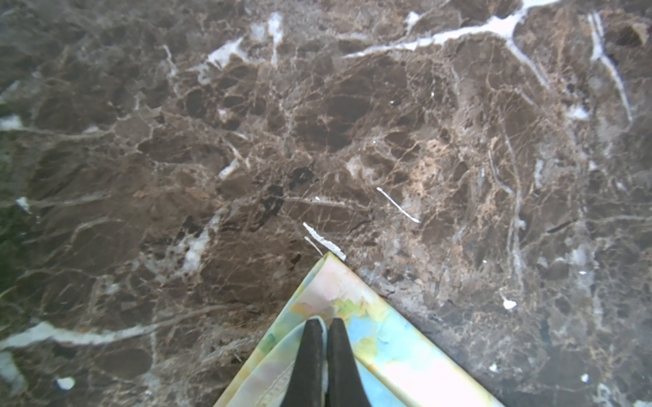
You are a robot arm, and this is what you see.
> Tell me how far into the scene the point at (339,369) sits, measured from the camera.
Around 68 millimeters.
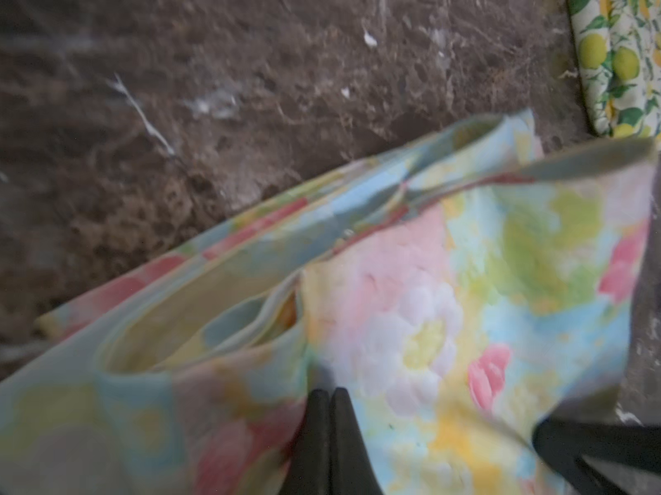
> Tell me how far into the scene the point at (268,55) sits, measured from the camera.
Around 107 millimeters.
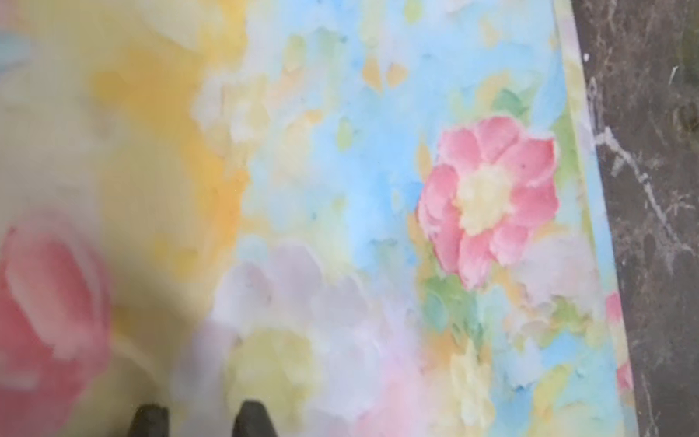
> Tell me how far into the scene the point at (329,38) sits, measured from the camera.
Around 115 millimeters.
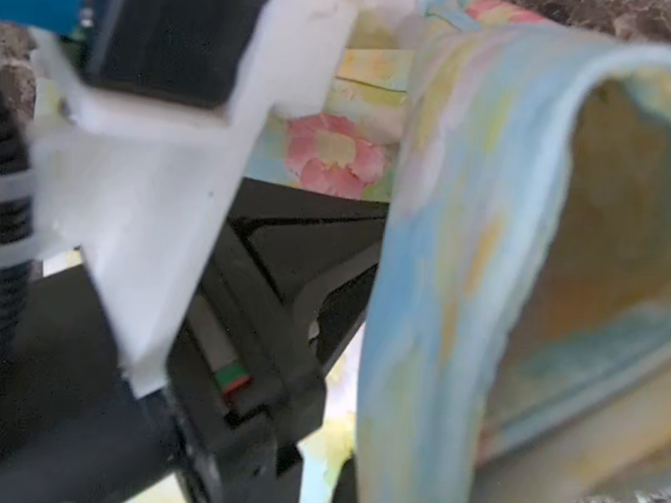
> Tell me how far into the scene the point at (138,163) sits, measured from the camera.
Around 112 millimeters.
